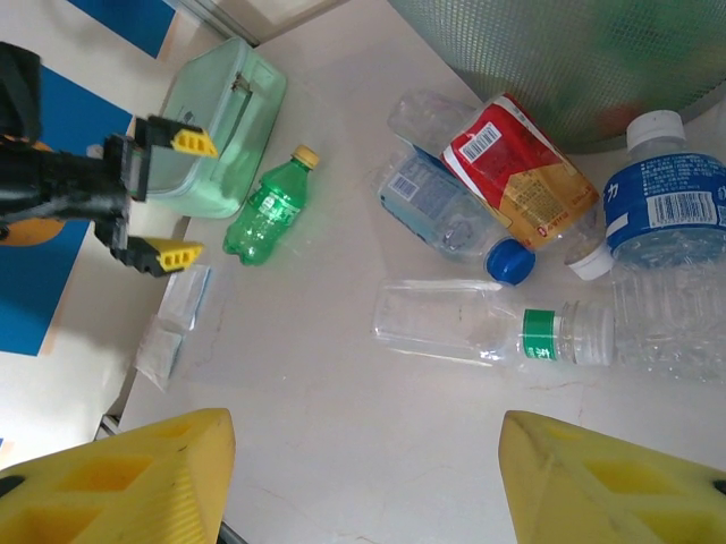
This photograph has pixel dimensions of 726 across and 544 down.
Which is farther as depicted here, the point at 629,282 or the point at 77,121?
the point at 77,121

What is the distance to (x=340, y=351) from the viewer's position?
44.2 cm

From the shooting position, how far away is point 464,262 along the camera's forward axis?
34.6cm

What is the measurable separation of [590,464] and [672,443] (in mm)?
240

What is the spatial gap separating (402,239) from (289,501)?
0.27m

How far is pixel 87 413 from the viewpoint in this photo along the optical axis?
0.73 meters

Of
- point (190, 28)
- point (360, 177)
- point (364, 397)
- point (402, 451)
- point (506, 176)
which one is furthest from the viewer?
point (190, 28)

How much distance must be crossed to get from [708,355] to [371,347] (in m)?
0.26

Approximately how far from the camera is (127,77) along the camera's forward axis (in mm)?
731

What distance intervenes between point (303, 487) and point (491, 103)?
1.197 ft

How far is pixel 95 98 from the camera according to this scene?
0.70 m

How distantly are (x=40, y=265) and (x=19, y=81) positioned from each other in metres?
0.44

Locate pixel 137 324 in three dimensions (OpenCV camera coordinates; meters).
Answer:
(-0.389, 0.092, 0.773)

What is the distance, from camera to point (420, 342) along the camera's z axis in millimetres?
318

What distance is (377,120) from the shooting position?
0.52m

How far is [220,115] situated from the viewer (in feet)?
2.00

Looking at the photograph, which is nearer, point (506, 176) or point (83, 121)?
point (506, 176)

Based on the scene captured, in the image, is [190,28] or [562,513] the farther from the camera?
[190,28]

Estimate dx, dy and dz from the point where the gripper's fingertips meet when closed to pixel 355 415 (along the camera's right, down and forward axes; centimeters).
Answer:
(-0.6, 9.7, 31.1)

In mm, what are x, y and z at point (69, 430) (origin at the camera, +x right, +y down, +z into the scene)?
(-468, 254, 709)

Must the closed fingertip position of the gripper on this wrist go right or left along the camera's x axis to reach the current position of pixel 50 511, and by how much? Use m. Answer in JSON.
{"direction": "left", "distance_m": 0.043}

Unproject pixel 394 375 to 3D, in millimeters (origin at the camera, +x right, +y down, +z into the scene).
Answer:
(29, 91, 391)

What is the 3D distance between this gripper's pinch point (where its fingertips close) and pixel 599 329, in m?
0.22

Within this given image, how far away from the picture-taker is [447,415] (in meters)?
0.35

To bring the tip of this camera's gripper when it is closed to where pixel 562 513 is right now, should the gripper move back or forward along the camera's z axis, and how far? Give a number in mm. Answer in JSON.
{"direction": "back", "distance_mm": 27}

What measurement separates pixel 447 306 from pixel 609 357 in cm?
10.4

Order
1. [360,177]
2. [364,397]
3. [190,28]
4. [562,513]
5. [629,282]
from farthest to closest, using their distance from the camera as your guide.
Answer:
[190,28] → [360,177] → [364,397] → [629,282] → [562,513]
